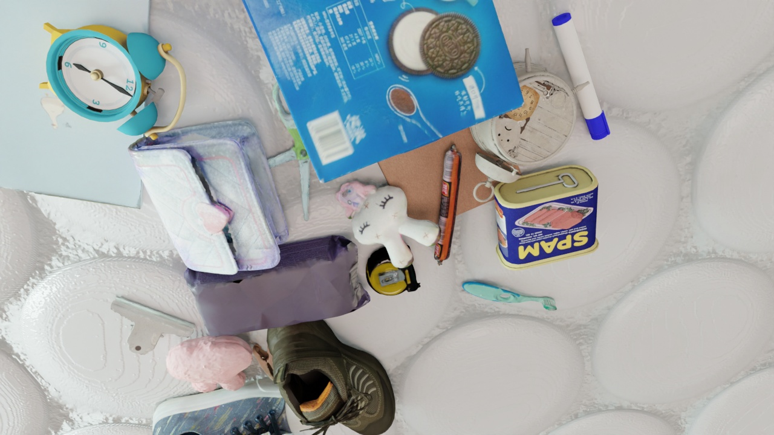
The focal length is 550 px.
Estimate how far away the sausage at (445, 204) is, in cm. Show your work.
Edges: (453, 145), (441, 264)
Real span ≈ 13.7 cm
Span in the image = √((453 − 441)² + (264 − 145)²) = 120 px
Depth = focal length × real span ÷ span in the image = 550 × 13.7 ÷ 120 = 62.8 cm
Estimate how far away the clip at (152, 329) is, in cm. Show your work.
Edges: (111, 304), (192, 334)
Real span ≈ 10.7 cm
Span in the image = √((192 − 111)² + (334 − 304)²) = 86 px
Depth = focal length × real span ÷ span in the image = 550 × 10.7 ÷ 86 = 68.4 cm
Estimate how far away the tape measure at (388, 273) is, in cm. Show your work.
Edges: (365, 271), (415, 272)
Real span ≈ 6.0 cm
Span in the image = √((415 − 365)² + (272 − 271)²) = 50 px
Depth = focal length × real span ÷ span in the image = 550 × 6.0 ÷ 50 = 66.0 cm
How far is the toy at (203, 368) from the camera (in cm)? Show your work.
Edges: (166, 363), (251, 363)
Real span ≈ 11.0 cm
Span in the image = 251 − 166 = 85 px
Depth = focal length × real span ÷ span in the image = 550 × 11.0 ÷ 85 = 71.2 cm
